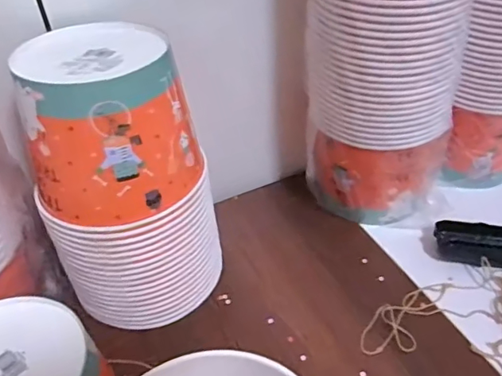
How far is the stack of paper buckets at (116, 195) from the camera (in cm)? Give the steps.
Endpoints: (89, 22), (153, 329)
Actual span ≈ 30.4 cm
Apparent span = √((153 − 89)² + (329 − 22)²) = 314 px
Focal length ≈ 510 px
Depth = focal length × actual span / apparent span = 510 × 30.4 / 314 = 49.4 cm
